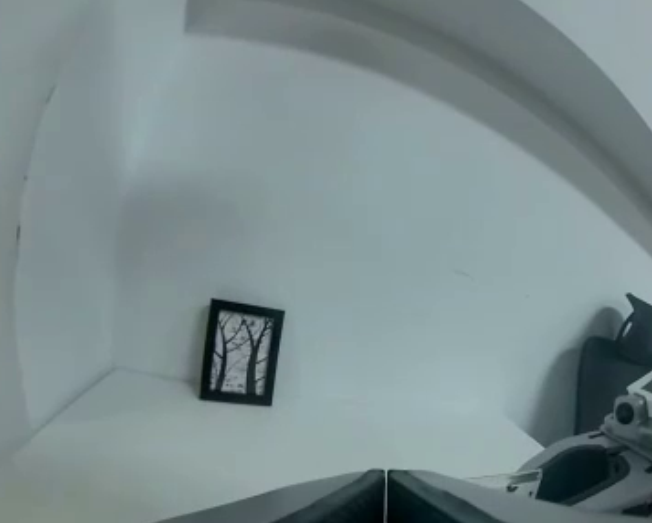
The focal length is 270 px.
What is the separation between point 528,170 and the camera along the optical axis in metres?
0.48

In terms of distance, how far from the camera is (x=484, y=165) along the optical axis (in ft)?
1.54

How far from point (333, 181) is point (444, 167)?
19.7 cm

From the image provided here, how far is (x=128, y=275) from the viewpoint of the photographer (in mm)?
406

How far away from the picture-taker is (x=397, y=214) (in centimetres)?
45.2

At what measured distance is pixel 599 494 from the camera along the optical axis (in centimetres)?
7.3

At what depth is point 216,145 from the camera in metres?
0.42

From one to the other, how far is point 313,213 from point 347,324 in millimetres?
184

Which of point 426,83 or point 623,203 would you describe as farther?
point 623,203

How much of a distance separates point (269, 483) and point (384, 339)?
28.9 cm

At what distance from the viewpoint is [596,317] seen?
1.667 ft

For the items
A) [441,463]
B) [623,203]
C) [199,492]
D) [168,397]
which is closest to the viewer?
[199,492]

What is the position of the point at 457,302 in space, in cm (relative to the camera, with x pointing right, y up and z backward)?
(23.9, -6.8, -46.4)

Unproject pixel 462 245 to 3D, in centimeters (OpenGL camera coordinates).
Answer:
(24.3, 3.7, -46.5)

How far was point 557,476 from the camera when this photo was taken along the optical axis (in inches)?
4.73

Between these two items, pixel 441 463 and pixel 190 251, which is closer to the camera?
pixel 441 463

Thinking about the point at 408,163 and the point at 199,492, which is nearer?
the point at 199,492

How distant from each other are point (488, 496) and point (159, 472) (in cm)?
31.2

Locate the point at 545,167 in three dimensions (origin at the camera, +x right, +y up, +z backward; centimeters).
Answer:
(44.9, 23.1, -48.7)

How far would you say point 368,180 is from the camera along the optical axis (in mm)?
447

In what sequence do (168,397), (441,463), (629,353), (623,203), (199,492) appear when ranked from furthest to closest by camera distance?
(623,203) → (629,353) → (168,397) → (441,463) → (199,492)

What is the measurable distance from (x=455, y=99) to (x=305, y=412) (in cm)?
60.6

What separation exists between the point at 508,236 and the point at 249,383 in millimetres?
538
